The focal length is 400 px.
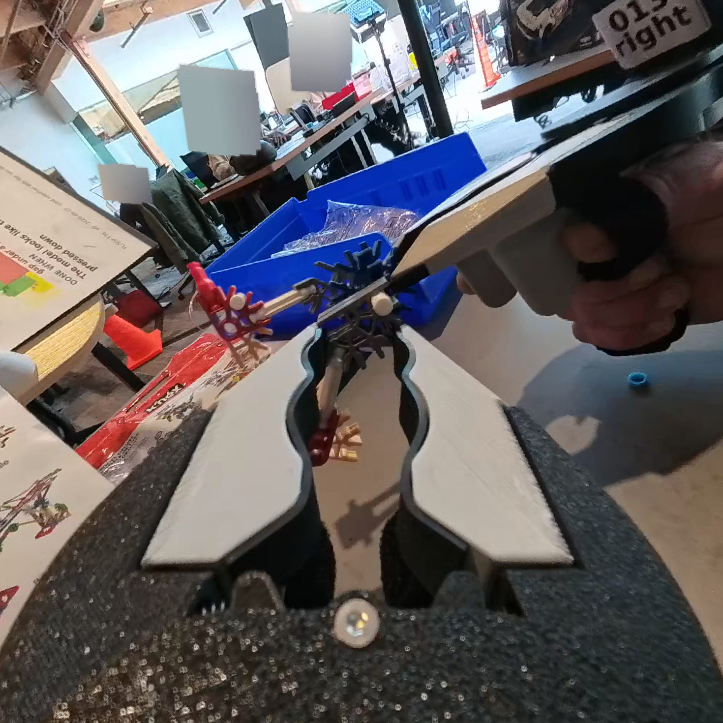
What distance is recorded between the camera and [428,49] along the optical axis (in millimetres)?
1179

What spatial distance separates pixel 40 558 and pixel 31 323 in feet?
0.471

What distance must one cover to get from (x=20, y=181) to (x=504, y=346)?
0.354m

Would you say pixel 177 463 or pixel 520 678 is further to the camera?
pixel 177 463

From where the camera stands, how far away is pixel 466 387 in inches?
3.95

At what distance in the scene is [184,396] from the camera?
18.53 inches

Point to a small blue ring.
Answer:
[637, 379]

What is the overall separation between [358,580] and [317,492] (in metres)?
0.073

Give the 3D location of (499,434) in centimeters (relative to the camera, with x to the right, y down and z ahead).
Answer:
(3.0, 1.6, 8.5)

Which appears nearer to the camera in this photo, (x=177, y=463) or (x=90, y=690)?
(x=90, y=690)

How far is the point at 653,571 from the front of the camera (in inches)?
2.35

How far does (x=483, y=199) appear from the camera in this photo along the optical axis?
145 millimetres

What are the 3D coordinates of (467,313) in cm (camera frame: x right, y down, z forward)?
(9.6, -4.4, 35.7)

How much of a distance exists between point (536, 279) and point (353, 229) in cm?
34.3

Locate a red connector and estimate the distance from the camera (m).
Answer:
[225,306], 0.160 m

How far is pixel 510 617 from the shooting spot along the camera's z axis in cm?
5.1

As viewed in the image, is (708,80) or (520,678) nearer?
(520,678)

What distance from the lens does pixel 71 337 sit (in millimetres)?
231

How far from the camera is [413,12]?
1129 mm
